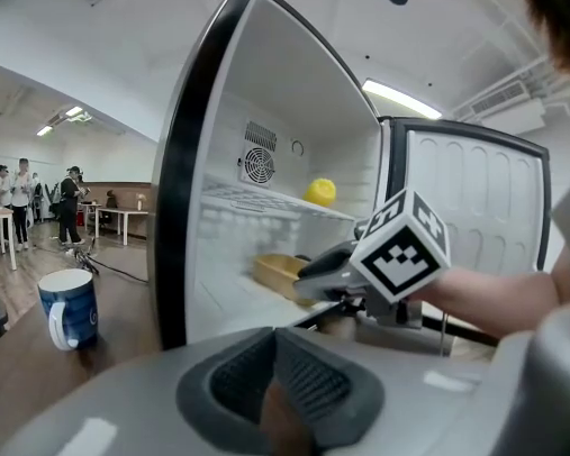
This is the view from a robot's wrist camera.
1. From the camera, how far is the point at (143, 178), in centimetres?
309.2 centimetres
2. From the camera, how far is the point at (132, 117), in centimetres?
192.4 centimetres
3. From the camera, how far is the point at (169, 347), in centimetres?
10.6 centimetres
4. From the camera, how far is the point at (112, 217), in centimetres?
307.6 centimetres
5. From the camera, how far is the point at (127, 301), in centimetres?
23.1 centimetres
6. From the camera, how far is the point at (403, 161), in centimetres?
33.9 centimetres
